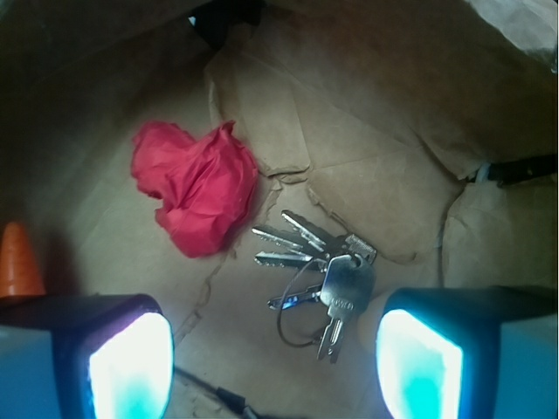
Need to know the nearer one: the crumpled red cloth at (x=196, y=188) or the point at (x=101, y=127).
the crumpled red cloth at (x=196, y=188)
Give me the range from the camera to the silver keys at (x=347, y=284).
around 0.136 m
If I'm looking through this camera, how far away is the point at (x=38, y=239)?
around 0.127 m
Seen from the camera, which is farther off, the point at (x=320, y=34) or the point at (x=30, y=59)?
the point at (x=320, y=34)
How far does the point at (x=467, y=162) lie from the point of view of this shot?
around 0.129 m
